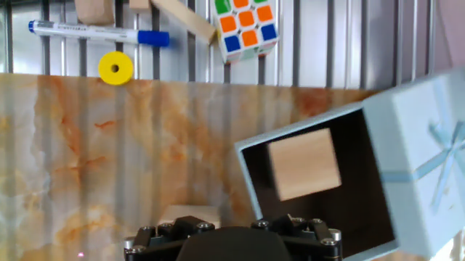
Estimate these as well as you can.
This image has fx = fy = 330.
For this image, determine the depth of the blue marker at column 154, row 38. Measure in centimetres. 35.2 centimetres
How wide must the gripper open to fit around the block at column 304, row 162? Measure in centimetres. 6.3 centimetres
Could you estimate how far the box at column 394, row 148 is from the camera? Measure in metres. 0.297 metres
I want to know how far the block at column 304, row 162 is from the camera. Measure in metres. 0.321 metres
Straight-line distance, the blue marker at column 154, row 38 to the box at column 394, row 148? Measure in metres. 0.264 metres
